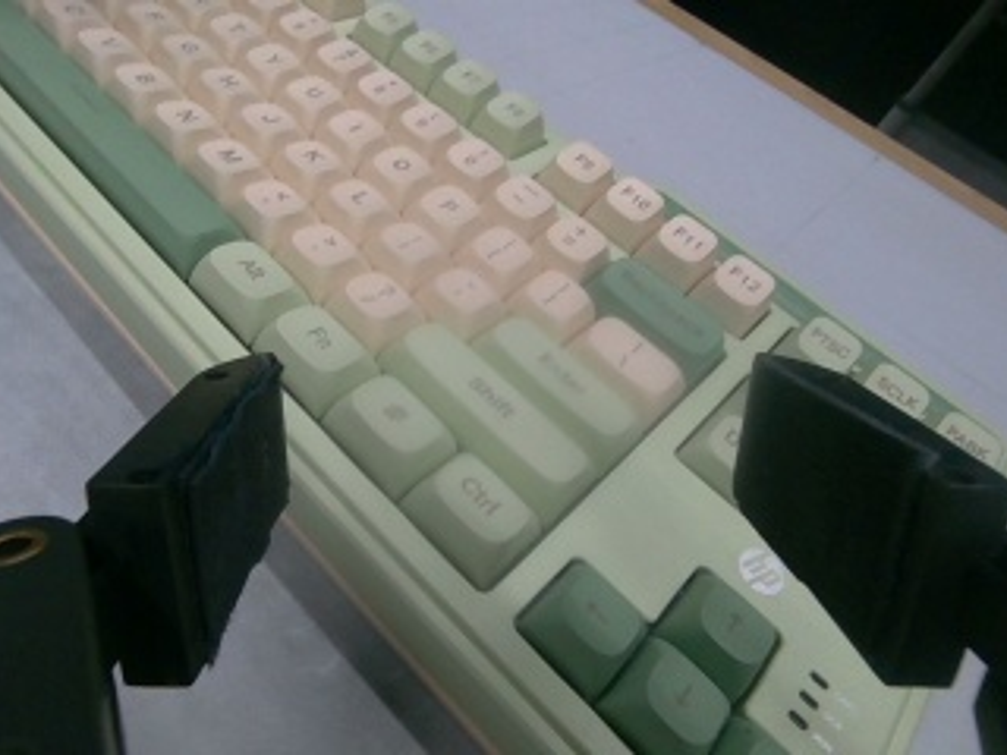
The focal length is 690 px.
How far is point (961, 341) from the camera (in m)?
0.271
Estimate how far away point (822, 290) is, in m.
0.266
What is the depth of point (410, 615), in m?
0.123
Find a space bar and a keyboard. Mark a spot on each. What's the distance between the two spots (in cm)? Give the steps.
Space bar: at (177, 218), depth ≈ 15.4 cm
Keyboard: at (291, 180), depth ≈ 17.6 cm
Offset across the image ≈ 2.5 cm
Depth offset = 17.6 - 15.4 = 2.2 cm
Straight-line distance = √(offset across the image² + depth offset²) = √(2.5² + 2.2²) = 3.3 cm
